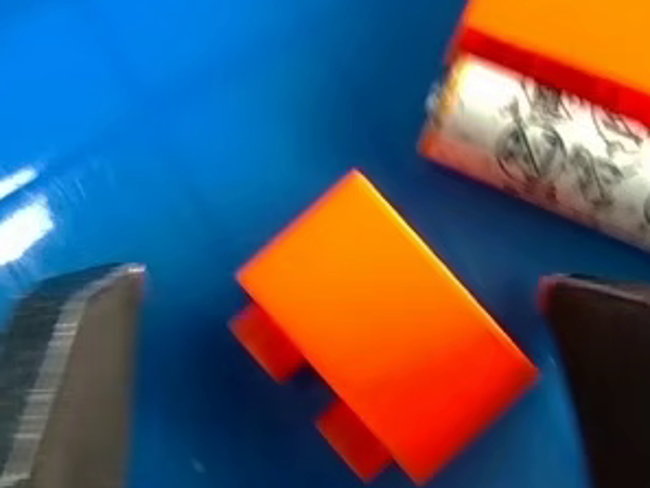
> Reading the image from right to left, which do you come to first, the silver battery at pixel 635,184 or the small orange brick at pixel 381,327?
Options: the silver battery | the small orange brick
the silver battery
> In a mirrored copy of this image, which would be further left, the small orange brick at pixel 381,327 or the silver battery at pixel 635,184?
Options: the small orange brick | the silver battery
the silver battery
